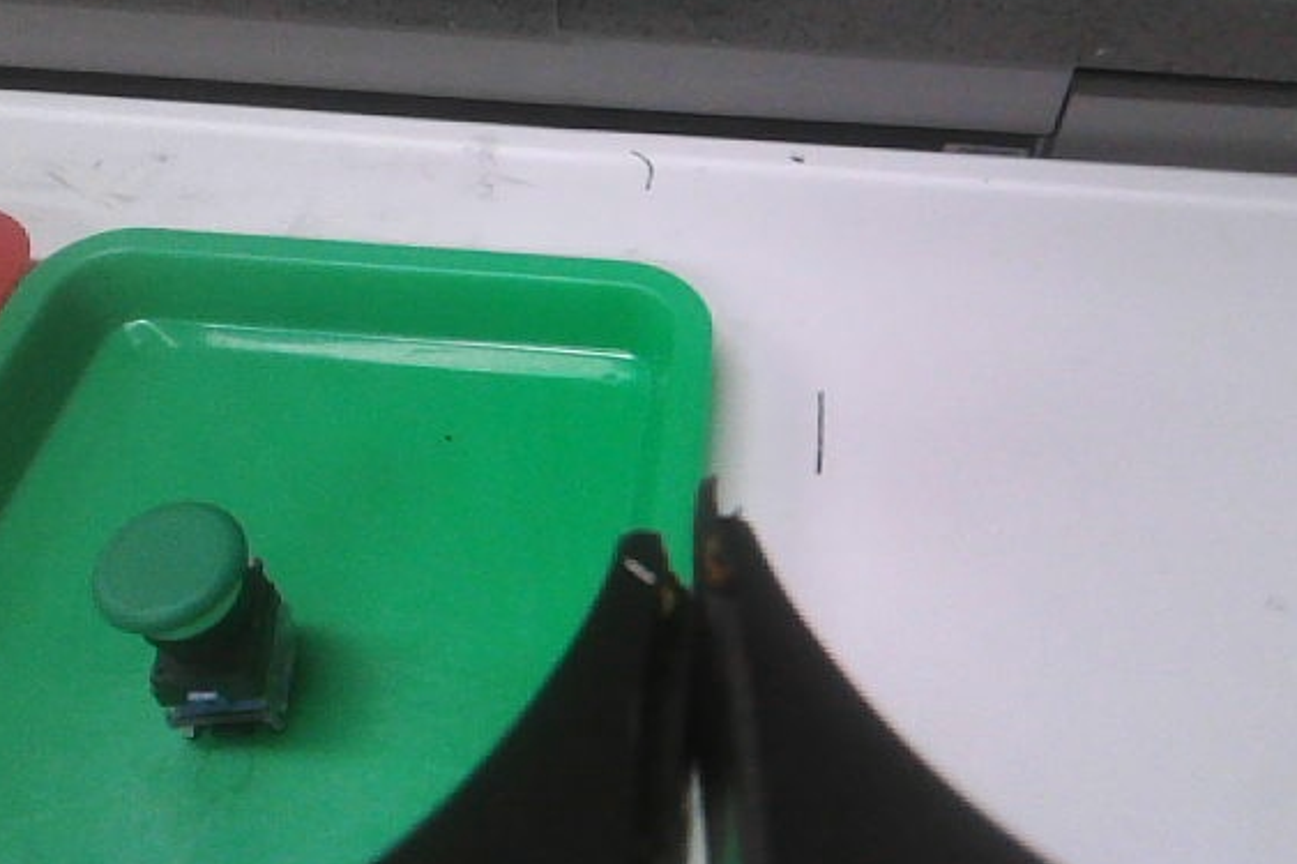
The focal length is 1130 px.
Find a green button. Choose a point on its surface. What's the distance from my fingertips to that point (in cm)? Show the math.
Where the fingertips would meet: at (697, 616), depth ≈ 11.7 cm
Green button: at (171, 572), depth ≈ 28.7 cm
Forward = object depth - fingertip depth = 28.7 - 11.7 = 17.0 cm
Right of the fingertips ≈ -12.8 cm
Down from the fingertips ≈ 3.5 cm
Distance = √(forward² + right² + down²) = √(17.0² + (-12.8)² + 3.5²) = 21.6 cm
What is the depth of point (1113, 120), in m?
0.514
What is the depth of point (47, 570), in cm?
37.1
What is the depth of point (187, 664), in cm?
30.3
